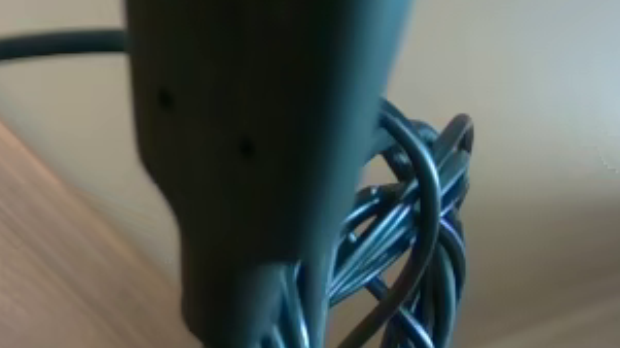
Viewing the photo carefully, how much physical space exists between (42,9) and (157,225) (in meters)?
0.276

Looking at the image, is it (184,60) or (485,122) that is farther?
(485,122)

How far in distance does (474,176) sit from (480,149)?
0.037 meters

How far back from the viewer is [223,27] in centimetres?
5.0

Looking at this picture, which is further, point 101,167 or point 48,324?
point 101,167

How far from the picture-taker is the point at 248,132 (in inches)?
2.18

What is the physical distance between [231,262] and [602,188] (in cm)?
79.1

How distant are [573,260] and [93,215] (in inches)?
23.08

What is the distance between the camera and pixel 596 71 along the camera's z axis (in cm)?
67.2

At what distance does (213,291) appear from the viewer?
6.6 centimetres

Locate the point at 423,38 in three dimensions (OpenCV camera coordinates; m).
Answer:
(0.106, -0.128, 0.629)

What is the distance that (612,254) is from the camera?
0.852 m

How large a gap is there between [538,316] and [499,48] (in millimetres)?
430

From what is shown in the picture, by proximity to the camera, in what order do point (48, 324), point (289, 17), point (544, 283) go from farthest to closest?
point (544, 283), point (48, 324), point (289, 17)

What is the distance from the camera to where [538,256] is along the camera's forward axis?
84.3cm

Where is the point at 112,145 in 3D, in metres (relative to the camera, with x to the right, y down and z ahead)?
(-0.202, -0.029, 0.674)

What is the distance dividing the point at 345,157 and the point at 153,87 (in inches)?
0.68

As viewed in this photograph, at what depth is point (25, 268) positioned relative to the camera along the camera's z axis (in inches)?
22.52

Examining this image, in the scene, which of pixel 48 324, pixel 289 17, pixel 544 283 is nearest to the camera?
pixel 289 17

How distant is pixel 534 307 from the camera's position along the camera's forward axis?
35.78 inches

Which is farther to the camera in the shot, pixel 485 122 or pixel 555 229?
pixel 555 229

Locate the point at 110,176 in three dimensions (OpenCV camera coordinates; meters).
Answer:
(-0.211, 0.002, 0.698)

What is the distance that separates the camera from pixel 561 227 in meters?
0.813
